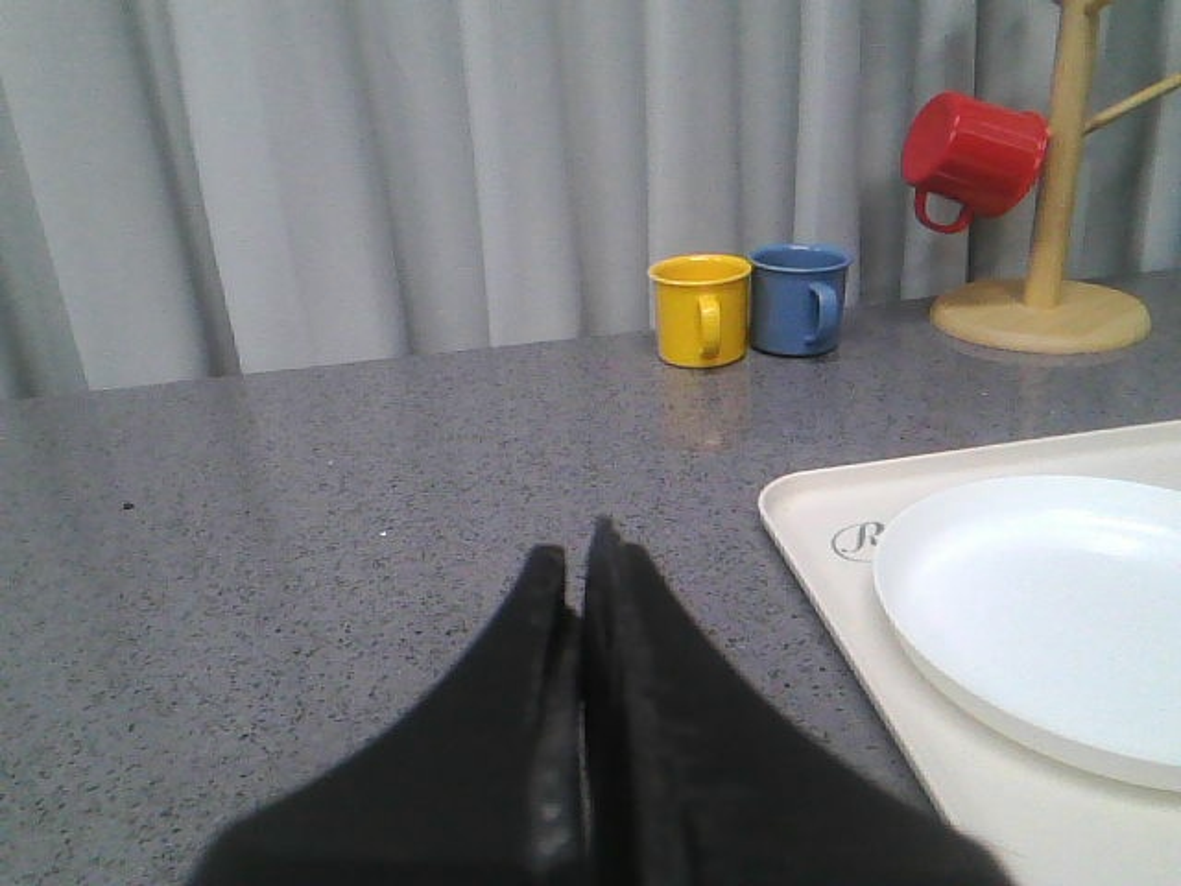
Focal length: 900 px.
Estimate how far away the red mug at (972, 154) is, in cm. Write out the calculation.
Real span ≈ 9.2 cm
Opposite edges: (953, 231), (986, 102)
Apparent span = sqrt((986 - 953)^2 + (231 - 102)^2) = 133 px
Depth = focal length * real span / apparent span = 900 * 9.2 / 133 = 62.3 cm
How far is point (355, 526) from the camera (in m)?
0.492
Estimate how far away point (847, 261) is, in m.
0.668
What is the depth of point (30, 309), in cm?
70.3
